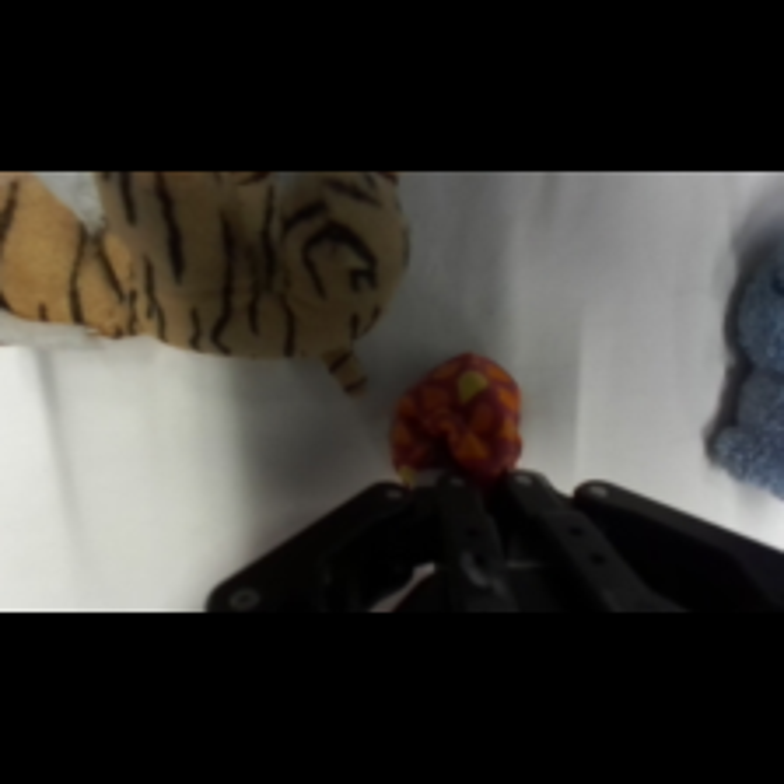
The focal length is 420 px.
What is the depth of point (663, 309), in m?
0.187
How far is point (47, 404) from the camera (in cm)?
16.2
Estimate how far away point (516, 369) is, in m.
0.183
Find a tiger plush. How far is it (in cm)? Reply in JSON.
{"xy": [211, 253], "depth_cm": 10.5}
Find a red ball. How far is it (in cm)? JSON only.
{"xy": [460, 418], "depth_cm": 14.1}
